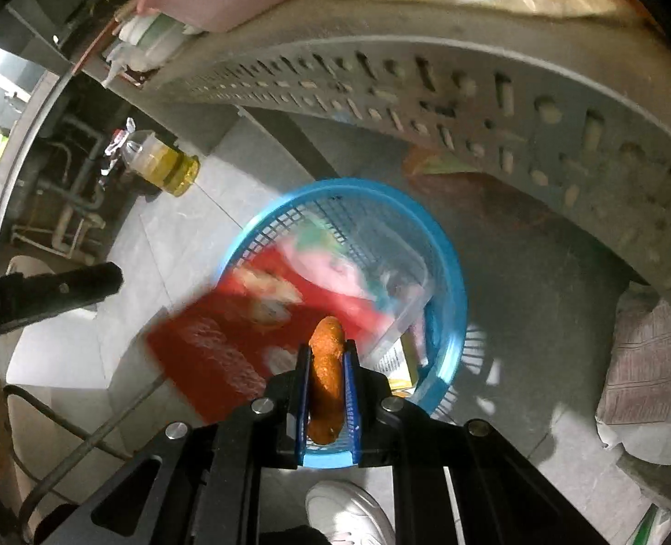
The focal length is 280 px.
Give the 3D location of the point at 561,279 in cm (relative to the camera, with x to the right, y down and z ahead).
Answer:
(30.1, 0.6, 28.8)

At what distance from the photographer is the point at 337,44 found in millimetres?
78

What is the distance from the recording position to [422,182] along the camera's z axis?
0.43m

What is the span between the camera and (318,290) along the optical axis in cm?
24.5

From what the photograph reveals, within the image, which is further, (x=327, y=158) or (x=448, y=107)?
(x=327, y=158)

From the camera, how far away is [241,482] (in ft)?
0.15

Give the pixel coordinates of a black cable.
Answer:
(57, 418)

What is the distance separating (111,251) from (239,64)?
1553 mm

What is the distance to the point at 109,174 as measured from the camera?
2.631 ft

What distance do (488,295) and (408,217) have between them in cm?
21.2

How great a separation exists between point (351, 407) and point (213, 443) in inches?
1.69

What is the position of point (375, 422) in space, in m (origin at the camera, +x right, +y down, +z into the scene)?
(0.012, 0.042, 0.071)

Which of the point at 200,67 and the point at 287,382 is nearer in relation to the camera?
the point at 287,382

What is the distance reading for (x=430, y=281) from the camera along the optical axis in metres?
0.21

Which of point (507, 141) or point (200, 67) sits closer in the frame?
point (507, 141)

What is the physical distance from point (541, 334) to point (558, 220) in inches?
6.43

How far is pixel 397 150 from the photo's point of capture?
475 millimetres

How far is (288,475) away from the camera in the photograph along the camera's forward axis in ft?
1.26
